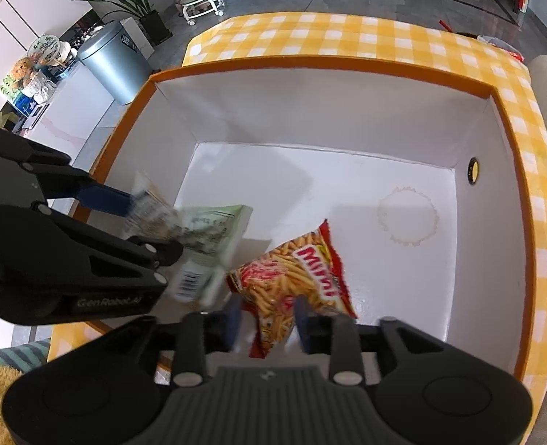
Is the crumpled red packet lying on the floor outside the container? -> No, the crumpled red packet is lying inside the container.
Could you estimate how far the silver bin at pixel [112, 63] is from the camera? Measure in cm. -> 90.6 centimeters
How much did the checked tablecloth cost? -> The photo doesn't show what the tablecloth cost, so I can't tell.
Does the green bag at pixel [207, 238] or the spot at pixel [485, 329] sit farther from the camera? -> the green bag at pixel [207, 238]
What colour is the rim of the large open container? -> Orange-brown
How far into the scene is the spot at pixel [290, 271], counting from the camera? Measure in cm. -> 18.8 centimeters
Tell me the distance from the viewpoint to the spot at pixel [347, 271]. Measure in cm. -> 22.0 centimeters
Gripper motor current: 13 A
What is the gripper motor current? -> 13 A
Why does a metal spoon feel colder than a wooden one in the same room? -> Metal conducts heat away from your hand faster than wood does.
